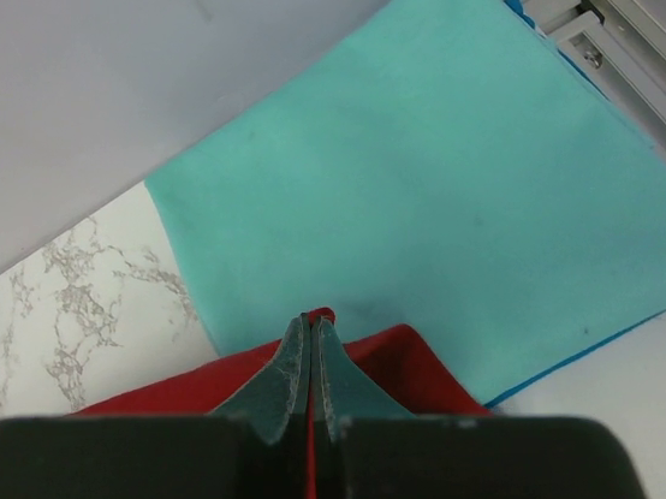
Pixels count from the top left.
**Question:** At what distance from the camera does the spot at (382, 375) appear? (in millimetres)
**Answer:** 187

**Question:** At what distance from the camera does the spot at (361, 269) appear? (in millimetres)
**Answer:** 228

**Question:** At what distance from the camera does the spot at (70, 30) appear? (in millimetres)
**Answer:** 235

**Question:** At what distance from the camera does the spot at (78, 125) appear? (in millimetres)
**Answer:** 283

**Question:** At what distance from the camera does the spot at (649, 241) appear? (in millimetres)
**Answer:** 190

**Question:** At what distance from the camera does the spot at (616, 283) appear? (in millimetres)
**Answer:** 189

